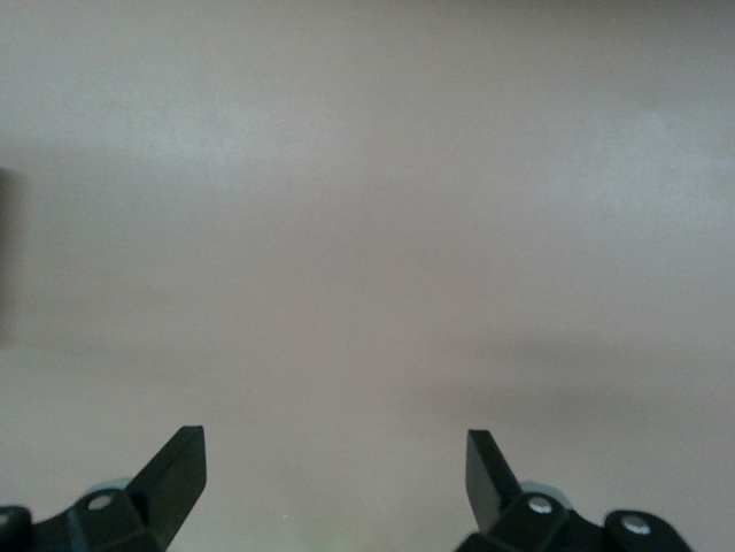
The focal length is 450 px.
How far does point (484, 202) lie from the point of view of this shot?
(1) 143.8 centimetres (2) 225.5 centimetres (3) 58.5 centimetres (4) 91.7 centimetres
3
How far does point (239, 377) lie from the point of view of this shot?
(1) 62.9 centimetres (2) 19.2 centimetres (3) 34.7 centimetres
1
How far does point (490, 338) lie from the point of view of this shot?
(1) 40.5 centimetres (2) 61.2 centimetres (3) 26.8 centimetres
2
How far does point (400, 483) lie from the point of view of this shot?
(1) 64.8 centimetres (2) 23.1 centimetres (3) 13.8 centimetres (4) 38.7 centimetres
1
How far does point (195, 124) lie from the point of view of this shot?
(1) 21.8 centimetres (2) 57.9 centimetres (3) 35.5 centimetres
2
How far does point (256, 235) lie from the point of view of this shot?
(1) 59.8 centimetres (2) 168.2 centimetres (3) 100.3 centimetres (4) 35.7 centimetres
1
